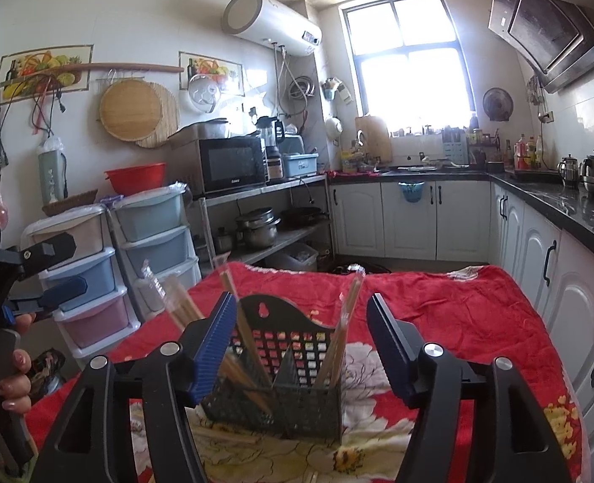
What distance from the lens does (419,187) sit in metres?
1.592

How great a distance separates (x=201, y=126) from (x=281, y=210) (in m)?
1.148

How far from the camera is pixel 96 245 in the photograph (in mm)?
770

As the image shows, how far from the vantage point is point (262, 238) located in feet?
4.830

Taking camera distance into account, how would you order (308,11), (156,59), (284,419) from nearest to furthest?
1. (284,419)
2. (156,59)
3. (308,11)

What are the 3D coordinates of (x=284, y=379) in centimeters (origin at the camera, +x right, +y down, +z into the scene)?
(-1.4, 14.1, 24.0)

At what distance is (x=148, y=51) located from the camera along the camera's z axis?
1.023 meters

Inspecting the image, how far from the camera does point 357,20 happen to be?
1977 millimetres

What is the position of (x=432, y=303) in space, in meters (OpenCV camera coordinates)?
(0.253, 0.117, 0.430)

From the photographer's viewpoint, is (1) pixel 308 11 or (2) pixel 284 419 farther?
(1) pixel 308 11

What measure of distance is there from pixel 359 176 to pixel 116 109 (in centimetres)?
167.2

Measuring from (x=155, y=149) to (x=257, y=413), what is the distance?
54.99 inches

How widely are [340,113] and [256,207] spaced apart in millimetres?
1305

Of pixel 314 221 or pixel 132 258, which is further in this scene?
pixel 314 221

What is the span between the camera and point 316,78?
2.026m

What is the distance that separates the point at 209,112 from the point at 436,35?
7.311 feet

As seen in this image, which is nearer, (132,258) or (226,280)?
(226,280)

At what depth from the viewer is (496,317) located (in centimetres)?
34.0

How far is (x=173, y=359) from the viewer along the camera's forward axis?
7.0 centimetres

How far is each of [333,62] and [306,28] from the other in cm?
62.7

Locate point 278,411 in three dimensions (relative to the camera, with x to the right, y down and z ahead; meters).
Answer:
(-0.020, 0.177, 0.226)

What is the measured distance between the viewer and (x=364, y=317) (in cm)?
45.0

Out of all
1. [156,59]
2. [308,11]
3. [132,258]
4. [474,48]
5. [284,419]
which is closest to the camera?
[284,419]
